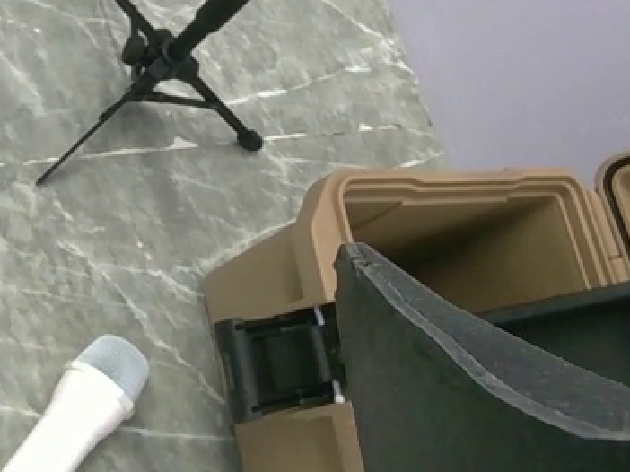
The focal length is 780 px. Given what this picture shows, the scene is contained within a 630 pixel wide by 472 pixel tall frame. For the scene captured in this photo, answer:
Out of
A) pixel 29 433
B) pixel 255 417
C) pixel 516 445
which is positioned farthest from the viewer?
pixel 29 433

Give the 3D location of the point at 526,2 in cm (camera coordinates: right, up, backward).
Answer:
(17.8, 20.1, -69.1)

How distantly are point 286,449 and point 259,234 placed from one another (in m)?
0.183

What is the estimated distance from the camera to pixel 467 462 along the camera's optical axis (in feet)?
0.281

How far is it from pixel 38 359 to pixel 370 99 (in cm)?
39.6

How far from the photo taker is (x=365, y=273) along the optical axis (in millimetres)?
129

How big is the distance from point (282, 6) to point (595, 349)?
0.381 metres

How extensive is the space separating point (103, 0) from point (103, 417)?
31.9 centimetres

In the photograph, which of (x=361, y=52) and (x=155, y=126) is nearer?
(x=155, y=126)

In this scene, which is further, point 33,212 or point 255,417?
point 33,212

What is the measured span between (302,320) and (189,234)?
172 mm

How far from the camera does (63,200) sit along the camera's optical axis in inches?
20.23

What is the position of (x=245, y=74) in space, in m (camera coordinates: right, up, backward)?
(-0.060, 0.136, -0.647)

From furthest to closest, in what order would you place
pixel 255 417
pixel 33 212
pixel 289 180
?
pixel 289 180 → pixel 33 212 → pixel 255 417

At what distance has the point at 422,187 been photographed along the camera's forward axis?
0.475 m

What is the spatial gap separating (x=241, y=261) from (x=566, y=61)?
34.0 cm

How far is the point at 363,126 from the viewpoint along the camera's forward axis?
2.347 ft

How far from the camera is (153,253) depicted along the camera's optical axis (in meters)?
0.547

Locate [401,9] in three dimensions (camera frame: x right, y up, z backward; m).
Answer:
(0.084, 0.227, -0.786)

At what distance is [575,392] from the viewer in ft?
0.279

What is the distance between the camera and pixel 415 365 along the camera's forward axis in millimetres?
103

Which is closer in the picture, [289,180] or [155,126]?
[155,126]

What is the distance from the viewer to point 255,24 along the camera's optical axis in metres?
0.671
